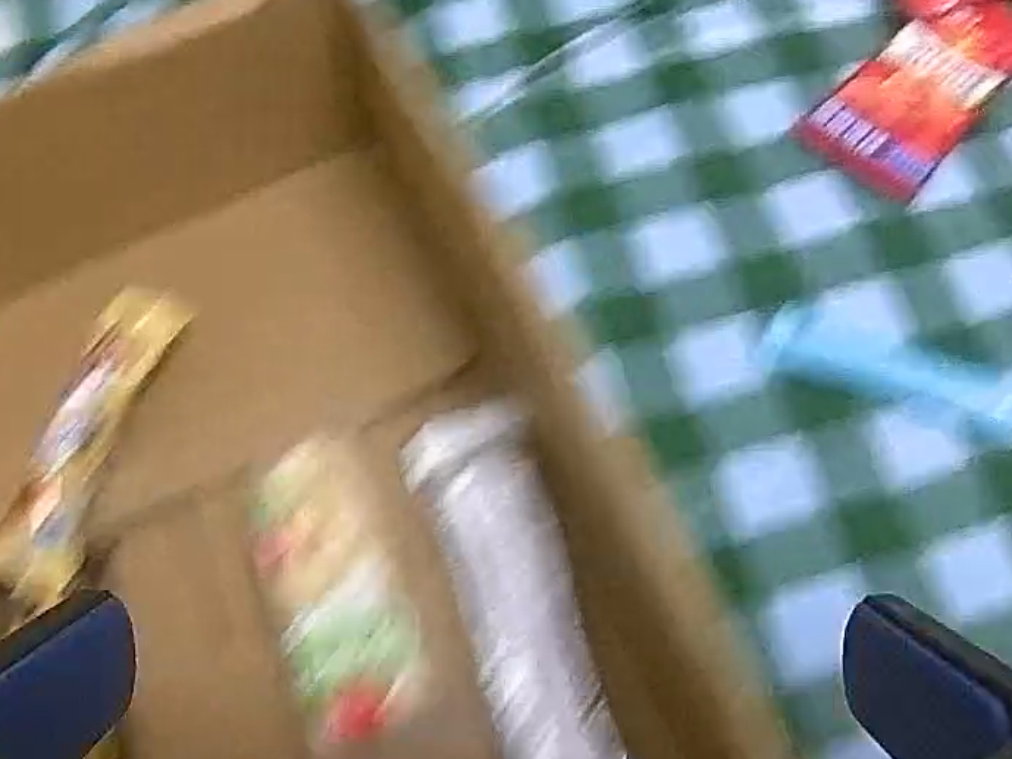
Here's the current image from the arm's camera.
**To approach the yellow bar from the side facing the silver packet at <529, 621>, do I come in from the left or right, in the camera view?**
Right

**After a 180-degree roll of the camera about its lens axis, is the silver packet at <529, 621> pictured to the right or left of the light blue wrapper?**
Right

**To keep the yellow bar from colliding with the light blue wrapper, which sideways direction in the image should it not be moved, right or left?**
Right

